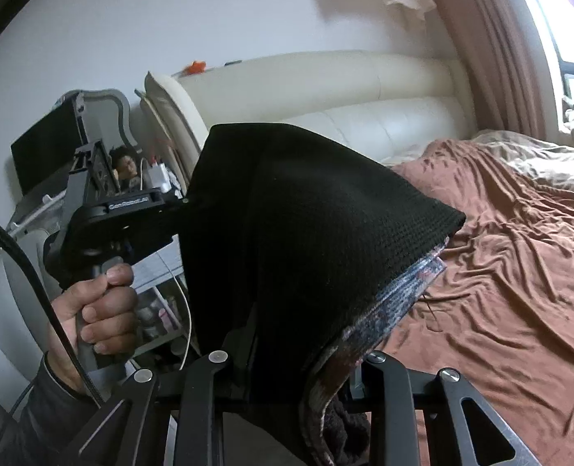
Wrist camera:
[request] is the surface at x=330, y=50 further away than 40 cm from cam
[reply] Yes
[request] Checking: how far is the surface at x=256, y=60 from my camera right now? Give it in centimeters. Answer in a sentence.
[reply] The surface at x=256, y=60 is at a depth of 77.6 cm.
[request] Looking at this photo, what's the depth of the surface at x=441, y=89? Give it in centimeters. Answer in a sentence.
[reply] The surface at x=441, y=89 has a depth from the camera of 107.7 cm.
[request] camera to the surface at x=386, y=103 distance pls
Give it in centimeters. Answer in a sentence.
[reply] Measured from the camera, the surface at x=386, y=103 is 96.6 cm away.
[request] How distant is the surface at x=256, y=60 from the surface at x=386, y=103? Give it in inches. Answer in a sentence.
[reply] A straight line from the surface at x=386, y=103 to the surface at x=256, y=60 would be 22.4 in long.
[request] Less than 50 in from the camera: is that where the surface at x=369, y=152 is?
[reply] Yes
